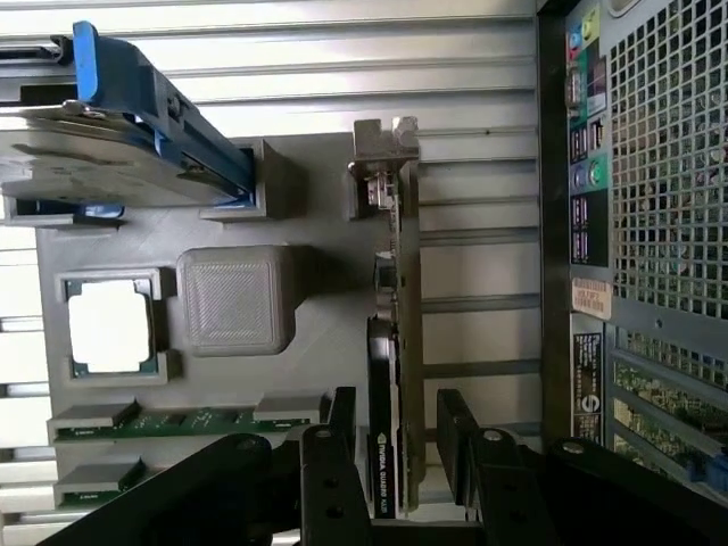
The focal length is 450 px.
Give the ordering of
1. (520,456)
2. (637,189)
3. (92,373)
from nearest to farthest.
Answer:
(520,456), (637,189), (92,373)

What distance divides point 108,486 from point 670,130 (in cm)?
30.6

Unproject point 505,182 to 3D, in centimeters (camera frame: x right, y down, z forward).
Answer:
(8.3, -5.6, 26.1)

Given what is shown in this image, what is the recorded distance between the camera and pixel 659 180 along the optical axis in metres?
0.170

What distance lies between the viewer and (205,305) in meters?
0.115

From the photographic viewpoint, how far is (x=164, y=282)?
0.247 meters

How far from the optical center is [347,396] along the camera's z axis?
0.141m

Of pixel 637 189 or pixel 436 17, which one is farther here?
pixel 436 17

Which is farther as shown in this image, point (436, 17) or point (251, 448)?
point (436, 17)

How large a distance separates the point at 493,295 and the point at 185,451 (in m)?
0.200

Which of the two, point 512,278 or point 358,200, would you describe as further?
point 512,278

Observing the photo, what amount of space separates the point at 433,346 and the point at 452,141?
121 mm

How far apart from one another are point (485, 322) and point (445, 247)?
50 millimetres

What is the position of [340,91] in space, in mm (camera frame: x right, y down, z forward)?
(-13, -108, 258)

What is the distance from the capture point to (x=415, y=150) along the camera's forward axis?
13.3 centimetres

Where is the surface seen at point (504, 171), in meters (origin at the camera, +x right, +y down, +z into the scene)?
(0.082, -0.062, 0.260)

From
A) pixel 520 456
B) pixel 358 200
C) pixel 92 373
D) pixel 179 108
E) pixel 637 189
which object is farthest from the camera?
pixel 92 373

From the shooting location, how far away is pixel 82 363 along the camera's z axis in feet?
0.797

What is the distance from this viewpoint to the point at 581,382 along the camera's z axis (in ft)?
0.824

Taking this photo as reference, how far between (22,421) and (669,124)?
36.7 cm

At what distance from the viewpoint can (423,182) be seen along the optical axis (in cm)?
26.2

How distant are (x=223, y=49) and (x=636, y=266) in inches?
9.58

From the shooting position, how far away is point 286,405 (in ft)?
0.810
